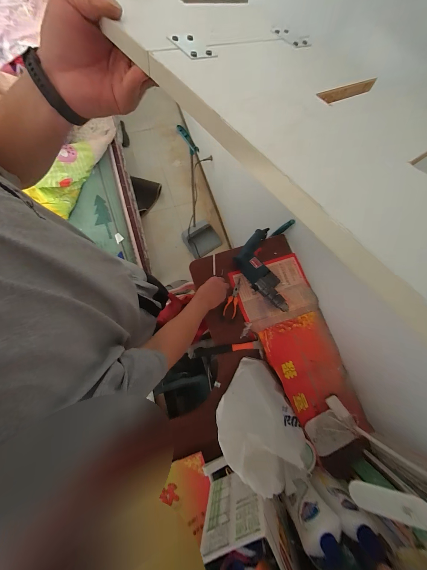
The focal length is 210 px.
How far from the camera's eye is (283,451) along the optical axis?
1.657 ft

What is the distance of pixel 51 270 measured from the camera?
256mm

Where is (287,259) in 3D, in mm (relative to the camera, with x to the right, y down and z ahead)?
(288, -100, 806)

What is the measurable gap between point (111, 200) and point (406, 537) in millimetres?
1653

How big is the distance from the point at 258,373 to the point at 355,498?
0.32 m

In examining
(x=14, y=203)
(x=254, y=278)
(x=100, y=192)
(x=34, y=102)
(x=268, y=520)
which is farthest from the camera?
(x=100, y=192)

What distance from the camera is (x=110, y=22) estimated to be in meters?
0.20

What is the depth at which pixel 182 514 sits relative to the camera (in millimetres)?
599

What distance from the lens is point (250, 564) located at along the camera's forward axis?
1.410 ft

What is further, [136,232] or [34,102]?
[136,232]

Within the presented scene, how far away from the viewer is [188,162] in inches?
71.31

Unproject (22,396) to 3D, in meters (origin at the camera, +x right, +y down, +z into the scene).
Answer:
(-0.177, 0.103, 0.193)

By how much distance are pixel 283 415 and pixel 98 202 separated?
1353 millimetres

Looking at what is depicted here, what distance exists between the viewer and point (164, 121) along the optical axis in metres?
1.87

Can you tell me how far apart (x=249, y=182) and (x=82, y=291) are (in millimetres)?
1532

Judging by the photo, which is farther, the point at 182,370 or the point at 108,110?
the point at 182,370

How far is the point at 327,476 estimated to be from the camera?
633mm

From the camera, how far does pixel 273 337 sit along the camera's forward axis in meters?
0.74

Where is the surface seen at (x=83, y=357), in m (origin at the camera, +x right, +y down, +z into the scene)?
(-0.171, 0.096, 0.275)

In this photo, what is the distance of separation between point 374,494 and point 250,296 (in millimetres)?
549

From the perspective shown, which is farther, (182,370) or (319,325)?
(182,370)

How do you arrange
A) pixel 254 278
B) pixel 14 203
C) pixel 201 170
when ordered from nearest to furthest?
pixel 14 203, pixel 254 278, pixel 201 170

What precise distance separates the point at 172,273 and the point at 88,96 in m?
1.34
